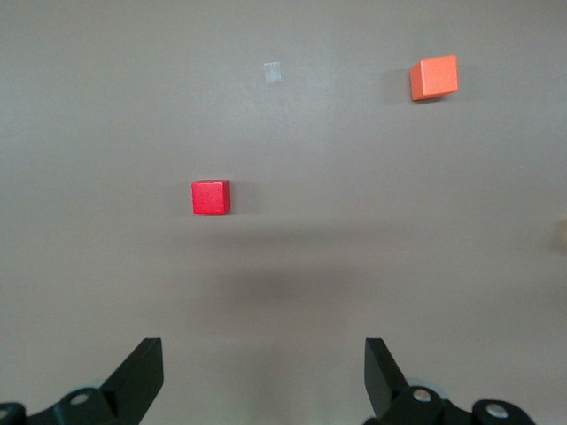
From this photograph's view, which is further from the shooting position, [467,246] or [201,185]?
[467,246]

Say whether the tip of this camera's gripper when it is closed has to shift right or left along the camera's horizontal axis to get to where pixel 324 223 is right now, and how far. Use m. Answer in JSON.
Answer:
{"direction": "right", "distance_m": 0.073}

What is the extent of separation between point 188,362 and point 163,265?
0.606 feet

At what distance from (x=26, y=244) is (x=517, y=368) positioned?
0.884m

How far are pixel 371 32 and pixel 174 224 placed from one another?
0.432 m

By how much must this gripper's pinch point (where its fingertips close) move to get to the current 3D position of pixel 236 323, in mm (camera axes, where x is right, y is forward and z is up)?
(-77, 434, -125)

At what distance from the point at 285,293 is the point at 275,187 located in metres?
0.182

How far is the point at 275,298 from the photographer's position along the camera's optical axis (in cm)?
58.9

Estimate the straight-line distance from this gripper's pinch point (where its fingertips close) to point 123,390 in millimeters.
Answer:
66

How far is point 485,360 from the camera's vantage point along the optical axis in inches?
23.76

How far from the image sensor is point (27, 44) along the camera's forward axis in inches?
20.60

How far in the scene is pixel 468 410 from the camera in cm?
58.3

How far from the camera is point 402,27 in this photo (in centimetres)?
51.2

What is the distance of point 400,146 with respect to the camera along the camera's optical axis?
54.2 centimetres

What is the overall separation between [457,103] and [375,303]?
34.9cm

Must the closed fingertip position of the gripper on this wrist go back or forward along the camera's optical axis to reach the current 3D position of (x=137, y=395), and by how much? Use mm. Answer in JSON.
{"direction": "back", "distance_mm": 38}

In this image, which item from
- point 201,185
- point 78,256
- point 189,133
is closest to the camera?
point 201,185

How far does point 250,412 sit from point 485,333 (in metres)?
0.445

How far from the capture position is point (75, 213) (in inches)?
22.38

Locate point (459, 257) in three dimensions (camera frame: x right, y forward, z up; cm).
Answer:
(29.0, 57.2, -6.8)

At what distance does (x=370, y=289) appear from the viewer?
584mm

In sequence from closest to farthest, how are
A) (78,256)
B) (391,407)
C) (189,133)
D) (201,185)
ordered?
(391,407), (201,185), (189,133), (78,256)

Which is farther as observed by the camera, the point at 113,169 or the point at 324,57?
the point at 113,169

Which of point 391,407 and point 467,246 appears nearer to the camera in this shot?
point 391,407

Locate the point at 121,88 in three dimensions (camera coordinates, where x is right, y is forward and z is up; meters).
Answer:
(-0.257, 0.533, 0.199)

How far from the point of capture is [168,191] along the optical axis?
22.05 inches

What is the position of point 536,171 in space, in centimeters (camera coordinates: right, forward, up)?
(40.1, 54.5, 7.2)
